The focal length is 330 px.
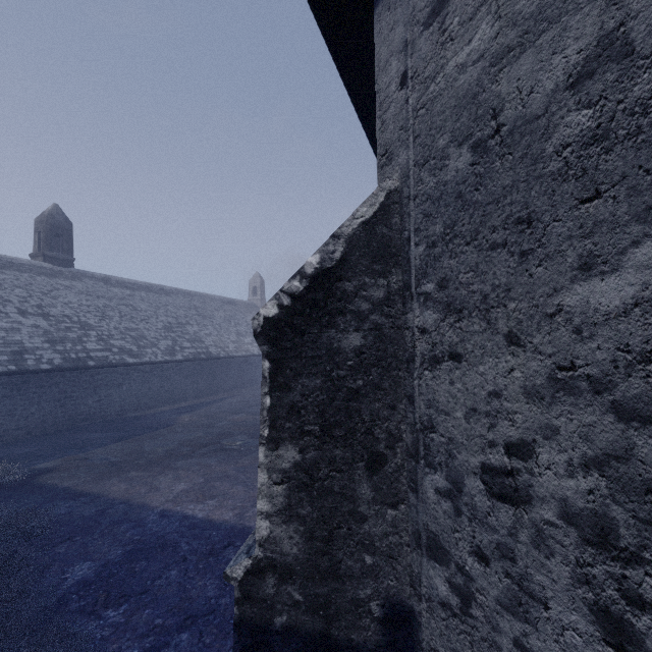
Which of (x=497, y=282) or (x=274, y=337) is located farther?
(x=274, y=337)

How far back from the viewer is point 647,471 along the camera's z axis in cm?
120

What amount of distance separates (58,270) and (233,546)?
22615 millimetres

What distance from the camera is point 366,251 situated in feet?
7.95

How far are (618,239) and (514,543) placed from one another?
1481 mm

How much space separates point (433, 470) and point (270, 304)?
1.59 m

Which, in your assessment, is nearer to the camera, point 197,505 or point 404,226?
point 404,226

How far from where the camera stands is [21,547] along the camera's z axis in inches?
249

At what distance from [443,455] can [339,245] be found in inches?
63.0

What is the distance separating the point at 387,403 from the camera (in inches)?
93.0

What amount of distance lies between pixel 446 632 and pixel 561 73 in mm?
3072

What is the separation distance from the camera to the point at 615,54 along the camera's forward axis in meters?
1.29

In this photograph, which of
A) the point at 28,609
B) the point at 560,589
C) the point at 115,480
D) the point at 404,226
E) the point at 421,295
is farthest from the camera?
the point at 115,480

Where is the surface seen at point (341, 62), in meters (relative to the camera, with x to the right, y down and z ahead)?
(0.19, -3.13, 3.87)

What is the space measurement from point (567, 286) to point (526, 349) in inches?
13.4

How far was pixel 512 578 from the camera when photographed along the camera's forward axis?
164 cm

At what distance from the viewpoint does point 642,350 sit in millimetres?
1213

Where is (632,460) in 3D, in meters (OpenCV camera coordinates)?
(1.16, 0.51, 1.23)

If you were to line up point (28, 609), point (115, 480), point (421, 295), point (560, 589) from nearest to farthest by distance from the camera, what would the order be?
point (560, 589), point (421, 295), point (28, 609), point (115, 480)

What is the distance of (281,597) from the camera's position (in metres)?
2.35

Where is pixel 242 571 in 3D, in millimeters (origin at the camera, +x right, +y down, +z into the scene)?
(-610, 1800, 2395)

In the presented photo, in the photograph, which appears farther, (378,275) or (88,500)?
(88,500)

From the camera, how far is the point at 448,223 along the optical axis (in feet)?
6.63
